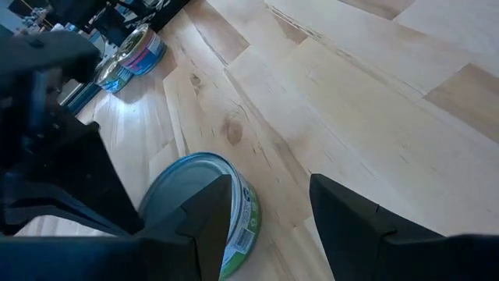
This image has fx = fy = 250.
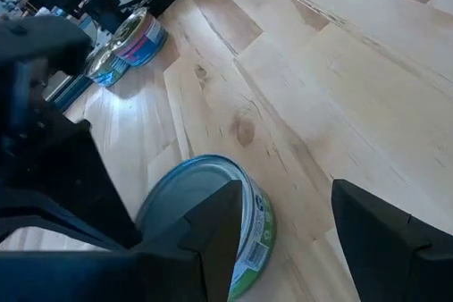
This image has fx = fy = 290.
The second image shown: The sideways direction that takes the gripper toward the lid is left.
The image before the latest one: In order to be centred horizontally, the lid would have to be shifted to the right.
